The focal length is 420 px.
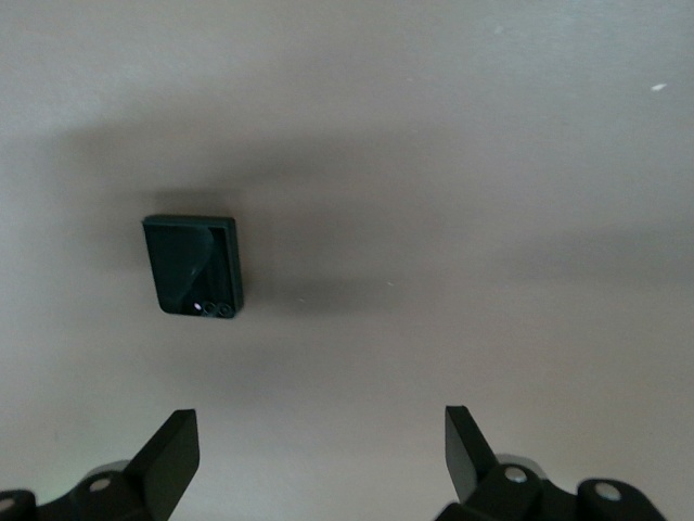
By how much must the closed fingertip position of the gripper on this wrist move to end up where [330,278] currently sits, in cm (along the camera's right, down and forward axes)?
(-0.4, -4.7, 16.4)

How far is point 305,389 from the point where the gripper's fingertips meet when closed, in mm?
218

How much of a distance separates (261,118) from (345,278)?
131mm

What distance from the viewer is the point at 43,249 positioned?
0.36 meters

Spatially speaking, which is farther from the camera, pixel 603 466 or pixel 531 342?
pixel 603 466

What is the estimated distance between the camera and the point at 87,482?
10.3cm

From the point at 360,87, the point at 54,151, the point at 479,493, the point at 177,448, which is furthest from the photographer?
the point at 54,151

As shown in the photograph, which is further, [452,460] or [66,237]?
[66,237]

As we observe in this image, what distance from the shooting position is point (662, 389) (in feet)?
1.03

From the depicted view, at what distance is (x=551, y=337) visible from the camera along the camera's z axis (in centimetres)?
31.4

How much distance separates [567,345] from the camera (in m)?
0.31

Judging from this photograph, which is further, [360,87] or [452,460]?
[360,87]

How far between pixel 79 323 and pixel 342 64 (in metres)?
0.33

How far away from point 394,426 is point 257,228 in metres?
0.21

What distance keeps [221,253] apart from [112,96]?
0.14 m

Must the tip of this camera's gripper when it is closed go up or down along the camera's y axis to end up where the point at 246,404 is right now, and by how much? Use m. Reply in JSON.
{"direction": "down", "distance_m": 0.074}

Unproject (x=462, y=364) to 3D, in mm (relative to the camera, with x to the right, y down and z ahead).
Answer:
(91, 82, 336)

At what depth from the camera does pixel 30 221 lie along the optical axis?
1.163ft

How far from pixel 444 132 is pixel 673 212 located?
156 mm

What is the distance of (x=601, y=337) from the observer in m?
0.31

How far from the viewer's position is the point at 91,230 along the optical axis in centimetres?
34.9

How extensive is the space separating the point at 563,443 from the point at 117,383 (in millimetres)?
414

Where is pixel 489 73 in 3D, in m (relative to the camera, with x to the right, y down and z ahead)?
(0.086, -0.117, 0.257)

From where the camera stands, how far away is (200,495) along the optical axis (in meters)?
0.45

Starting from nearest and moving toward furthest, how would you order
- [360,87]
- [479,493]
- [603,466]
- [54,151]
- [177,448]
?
[479,493]
[177,448]
[360,87]
[54,151]
[603,466]

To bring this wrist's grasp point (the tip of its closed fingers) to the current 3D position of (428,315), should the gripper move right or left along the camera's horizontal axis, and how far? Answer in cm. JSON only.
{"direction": "right", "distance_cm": 7.2}

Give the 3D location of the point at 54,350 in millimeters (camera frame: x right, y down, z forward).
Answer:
(-289, 86, 407)
